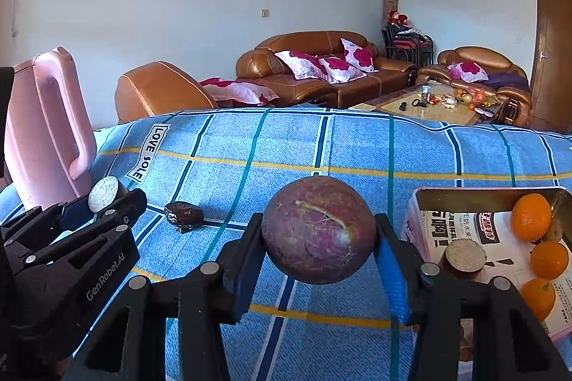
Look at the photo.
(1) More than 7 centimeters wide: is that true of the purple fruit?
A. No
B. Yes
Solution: A
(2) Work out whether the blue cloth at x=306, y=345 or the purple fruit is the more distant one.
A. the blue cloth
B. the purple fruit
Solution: A
